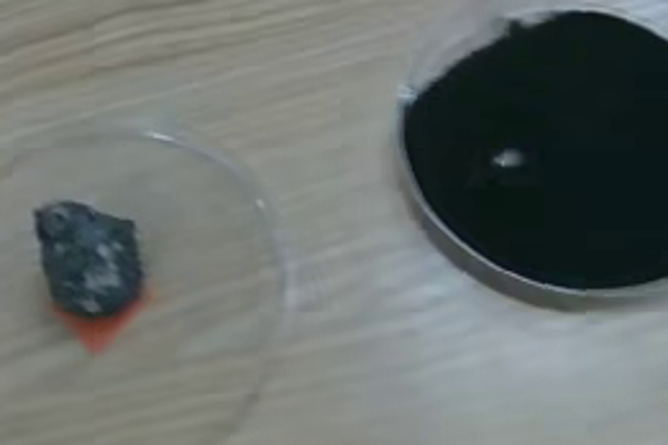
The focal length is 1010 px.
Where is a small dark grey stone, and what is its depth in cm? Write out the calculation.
Position in the image: (88, 257)
Opposite edges: (80, 203), (104, 321)
Size in the image = √((104 − 80)² + (321 − 203)²) = 120 px
True size ≈ 2.9 cm
Distance = focal length × true size / size in the image = 1010 × 2.9 / 120 = 24.4 cm
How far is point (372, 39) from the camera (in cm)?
28.2
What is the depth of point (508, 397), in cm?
22.9
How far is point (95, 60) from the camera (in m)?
0.290
